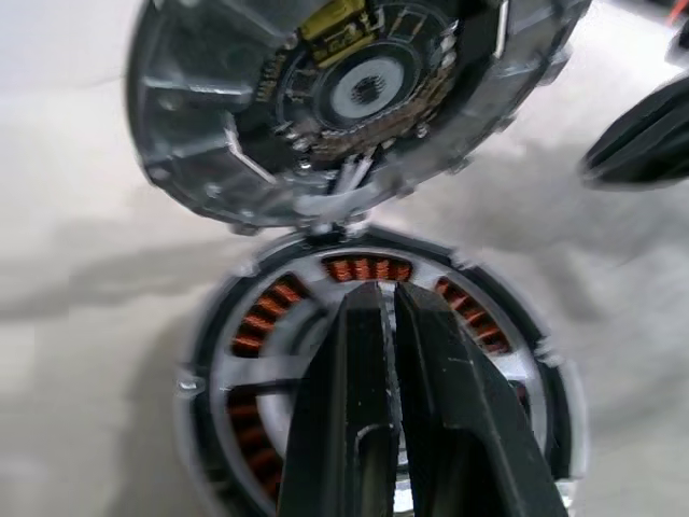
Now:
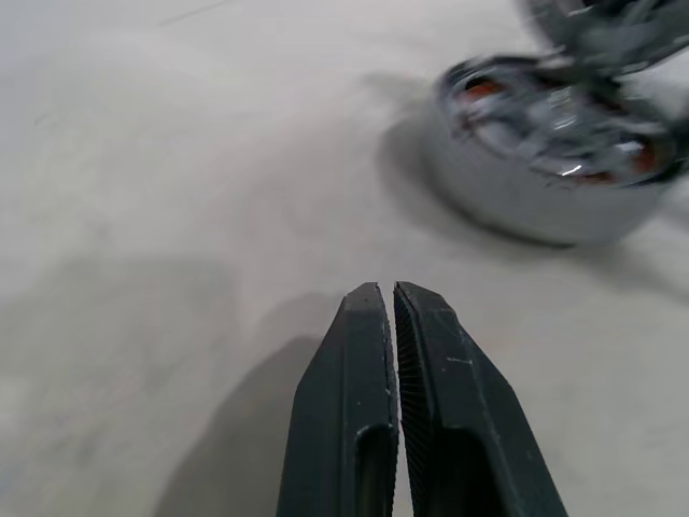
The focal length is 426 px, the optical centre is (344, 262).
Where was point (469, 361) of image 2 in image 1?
on the gripper
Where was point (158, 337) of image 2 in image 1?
out of view
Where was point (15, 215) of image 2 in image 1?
out of view
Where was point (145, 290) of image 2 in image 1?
out of view
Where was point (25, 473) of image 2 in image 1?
out of view
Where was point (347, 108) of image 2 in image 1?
hidden
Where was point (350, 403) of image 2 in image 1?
on the gripper
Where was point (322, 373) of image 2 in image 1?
on the gripper
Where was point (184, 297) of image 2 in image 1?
out of view
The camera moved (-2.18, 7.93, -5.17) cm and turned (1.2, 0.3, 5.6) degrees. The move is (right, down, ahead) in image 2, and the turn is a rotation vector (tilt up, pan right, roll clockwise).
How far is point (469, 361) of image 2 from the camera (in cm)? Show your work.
Same point in image 1: it moves with the camera, so can't triangulate
Estimated depth ≈ 6.8 cm
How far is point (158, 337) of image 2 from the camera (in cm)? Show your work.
Same point in image 1: out of view, so can't triangulate
Estimated depth ≈ 11.8 cm
